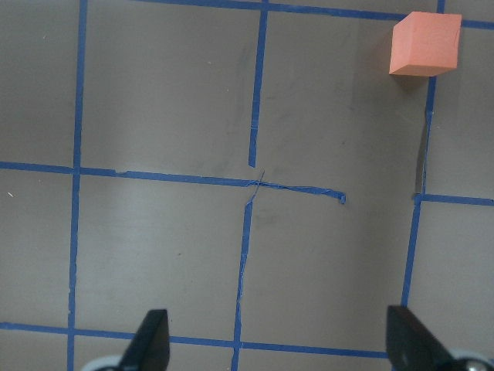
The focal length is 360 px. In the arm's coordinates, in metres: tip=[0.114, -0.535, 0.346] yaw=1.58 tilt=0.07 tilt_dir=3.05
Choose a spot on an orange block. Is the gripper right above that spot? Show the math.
Orange block: at (424, 49)
Going straight down, the gripper lands at: (257, 218)
Offset right in the picture ≈ 0.202 m
Offset up in the picture ≈ 0.206 m
Picture right, in the arm's axes = (cos(yaw), sin(yaw)) = (cos(1.58), sin(1.58)) = (-0.009, 1.000)
Picture up, in the arm's axes = (-sin(yaw), cos(yaw)) = (-1.000, -0.009)
Move = offset right × picture right + offset up × picture up = 0.202 × (-0.009, 1.000) + 0.206 × (-1.000, -0.009) = (-0.208, 0.200) m
Target = tip + move = (0.114, -0.535) + (-0.208, 0.200) = (-0.094, -0.335) m
Length of the move = √((-0.208)² + 0.200²) = 0.289 m
Lined up (within 0.02 m)? 0.289 ≥ 0.02, so no
